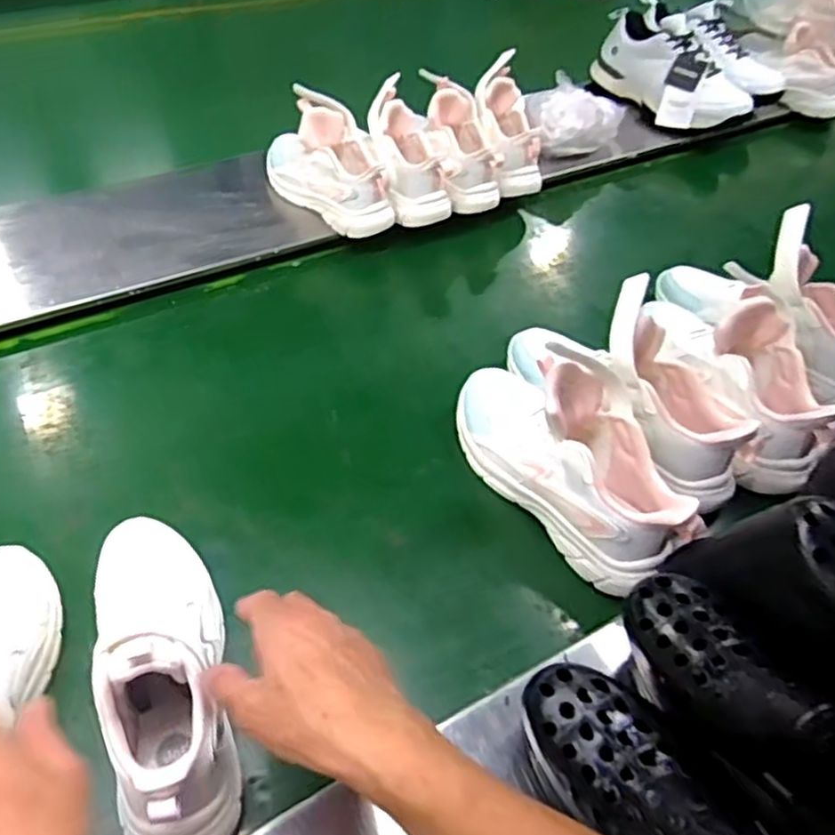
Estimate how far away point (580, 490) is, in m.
0.593
